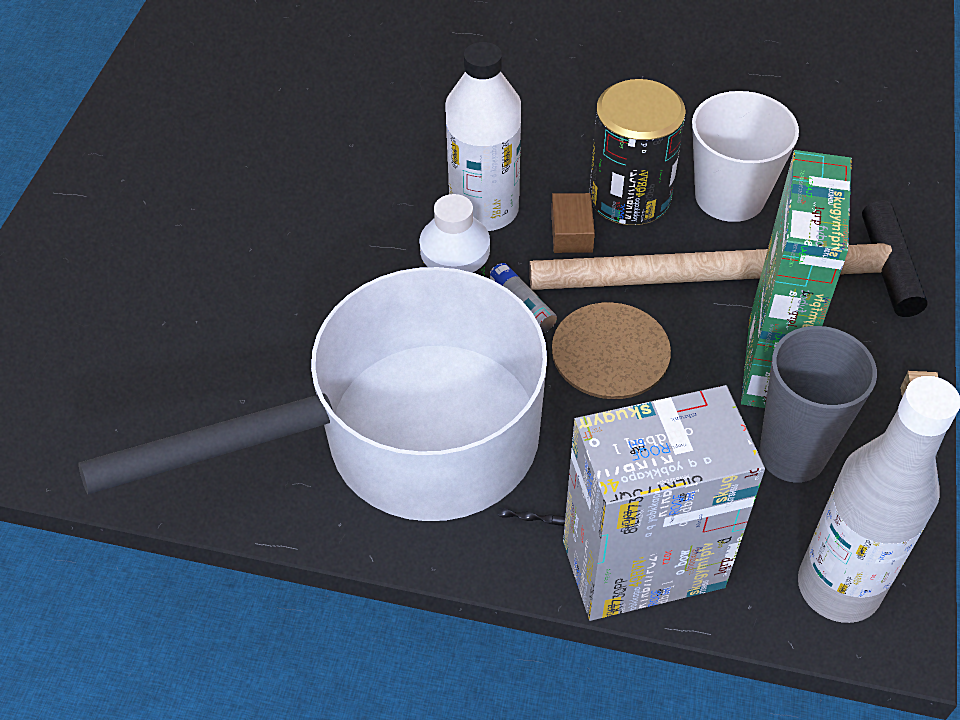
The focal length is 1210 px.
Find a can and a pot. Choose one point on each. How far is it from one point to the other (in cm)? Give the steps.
Can: at (635, 151), depth ~ 100.6 cm
Pot: at (398, 392), depth ~ 96.9 cm
Gap in the image plane ~ 27.7 cm
Depth gap = 100.6 - 96.9 = 3.7 cm
Total distance = sqrt(gap in the image plane**2 + depth gap**2) = sqrt(27.7**2 + 3.7**2) = 27.9 cm
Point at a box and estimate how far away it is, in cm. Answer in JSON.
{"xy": [658, 500], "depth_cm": 73.7}
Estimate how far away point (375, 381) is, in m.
0.976
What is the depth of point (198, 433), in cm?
81.9
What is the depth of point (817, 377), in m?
0.899
